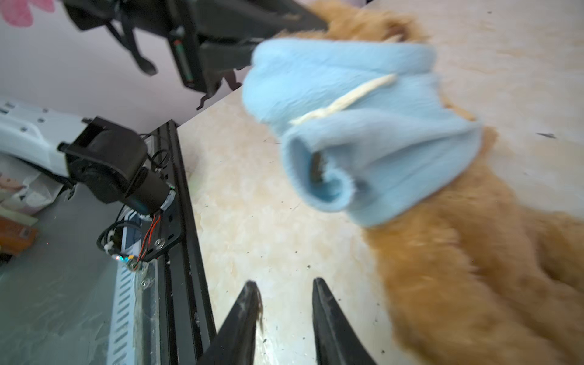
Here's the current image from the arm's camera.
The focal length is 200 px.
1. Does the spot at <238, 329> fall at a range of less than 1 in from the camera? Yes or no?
No.
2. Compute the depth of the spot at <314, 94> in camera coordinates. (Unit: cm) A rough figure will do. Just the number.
9
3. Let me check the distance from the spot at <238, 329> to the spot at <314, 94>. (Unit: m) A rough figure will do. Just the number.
0.09
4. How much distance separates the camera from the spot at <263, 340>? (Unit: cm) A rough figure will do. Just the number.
20
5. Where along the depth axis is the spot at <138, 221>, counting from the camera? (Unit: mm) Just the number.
371
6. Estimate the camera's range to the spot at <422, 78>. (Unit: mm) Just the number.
103
